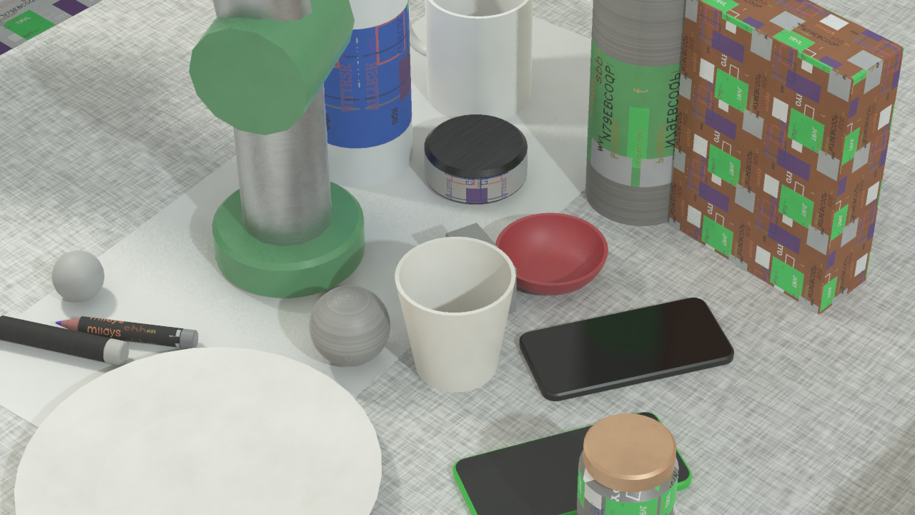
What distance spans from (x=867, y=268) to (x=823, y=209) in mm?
102

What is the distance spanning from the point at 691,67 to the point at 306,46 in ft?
0.97

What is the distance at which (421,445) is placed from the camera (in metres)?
1.40

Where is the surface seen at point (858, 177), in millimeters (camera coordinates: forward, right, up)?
(1437, 292, 59)

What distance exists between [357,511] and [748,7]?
46.1 cm

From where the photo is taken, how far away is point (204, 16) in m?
1.83

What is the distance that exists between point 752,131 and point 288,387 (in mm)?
391

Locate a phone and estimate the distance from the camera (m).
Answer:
(625,349), 1.463 m

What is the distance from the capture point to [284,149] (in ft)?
4.78

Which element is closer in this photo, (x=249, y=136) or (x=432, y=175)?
(x=249, y=136)

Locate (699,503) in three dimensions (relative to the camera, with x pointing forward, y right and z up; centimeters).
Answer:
(135.5, 16.6, -16.9)

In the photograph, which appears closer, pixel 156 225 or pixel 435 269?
pixel 435 269

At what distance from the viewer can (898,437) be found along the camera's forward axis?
140.2 centimetres

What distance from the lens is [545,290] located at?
4.904ft

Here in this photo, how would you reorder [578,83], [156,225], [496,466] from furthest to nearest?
[578,83] → [156,225] → [496,466]

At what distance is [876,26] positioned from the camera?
1802 mm

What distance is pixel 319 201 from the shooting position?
59.29 inches

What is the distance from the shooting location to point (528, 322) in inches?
59.01
